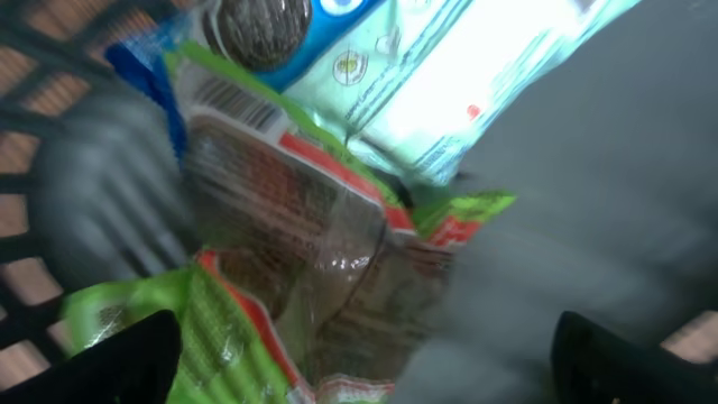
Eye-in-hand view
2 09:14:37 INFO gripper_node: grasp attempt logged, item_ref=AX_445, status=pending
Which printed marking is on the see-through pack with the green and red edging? A barcode is printed on that pack, near its top end.
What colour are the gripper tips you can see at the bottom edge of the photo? They are black.
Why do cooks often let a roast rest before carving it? Resting lets the juices settle back through the meat, so less runs out when it's cut.
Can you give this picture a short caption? Colourful plastic packs in a basket
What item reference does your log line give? The item reference is AX_445.
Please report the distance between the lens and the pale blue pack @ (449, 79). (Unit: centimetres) 13.2
